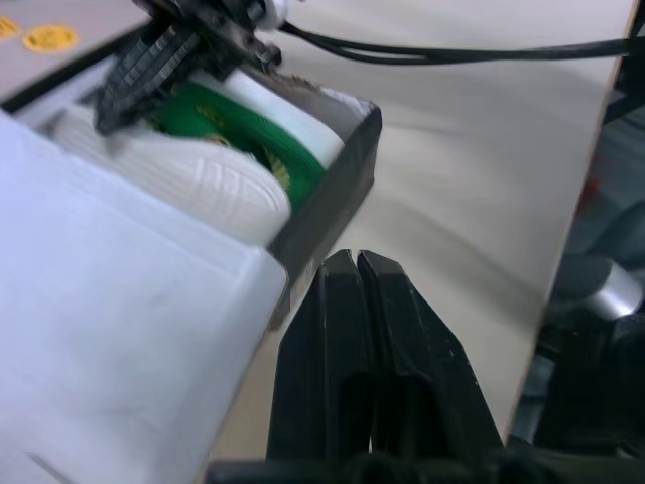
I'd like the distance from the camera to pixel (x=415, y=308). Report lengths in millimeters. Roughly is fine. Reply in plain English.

I'd estimate 69mm.

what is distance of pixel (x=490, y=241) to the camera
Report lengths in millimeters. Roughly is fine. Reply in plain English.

It's roughly 252mm from the lens.

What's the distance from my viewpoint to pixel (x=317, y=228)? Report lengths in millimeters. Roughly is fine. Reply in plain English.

Estimated at 206mm.

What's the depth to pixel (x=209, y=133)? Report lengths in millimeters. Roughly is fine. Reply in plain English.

Around 211mm.

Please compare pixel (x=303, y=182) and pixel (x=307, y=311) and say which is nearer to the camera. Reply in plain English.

Pixel (x=307, y=311) is closest.

